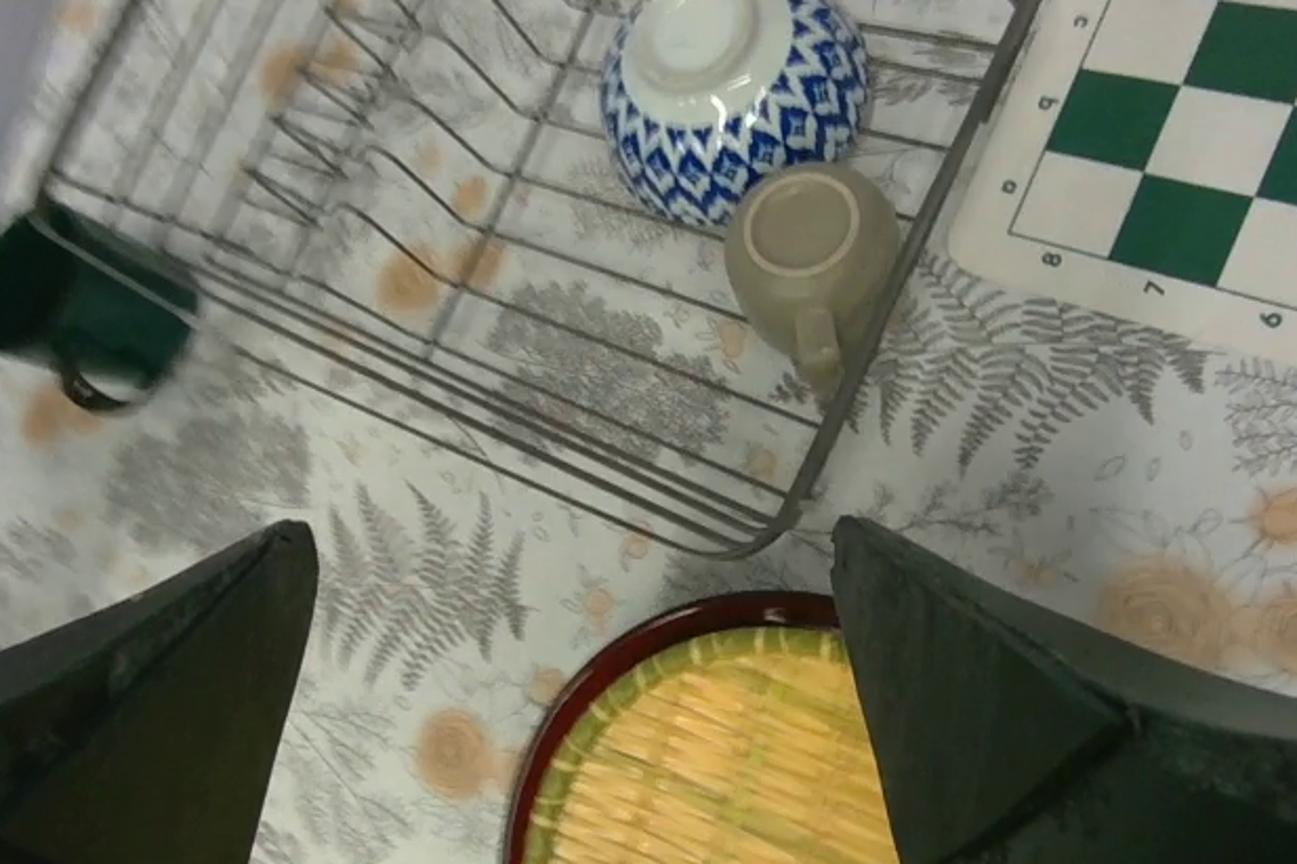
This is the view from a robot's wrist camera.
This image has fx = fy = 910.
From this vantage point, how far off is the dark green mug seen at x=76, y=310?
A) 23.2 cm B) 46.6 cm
B
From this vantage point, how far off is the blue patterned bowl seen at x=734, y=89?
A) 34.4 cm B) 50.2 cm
A
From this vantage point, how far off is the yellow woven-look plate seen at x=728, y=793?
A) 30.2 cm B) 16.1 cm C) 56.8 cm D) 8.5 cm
A
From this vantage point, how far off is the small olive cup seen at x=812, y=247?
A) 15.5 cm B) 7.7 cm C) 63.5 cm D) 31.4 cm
D
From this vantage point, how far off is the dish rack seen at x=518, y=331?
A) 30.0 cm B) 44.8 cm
B
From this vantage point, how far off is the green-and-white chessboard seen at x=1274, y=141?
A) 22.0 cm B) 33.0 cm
B
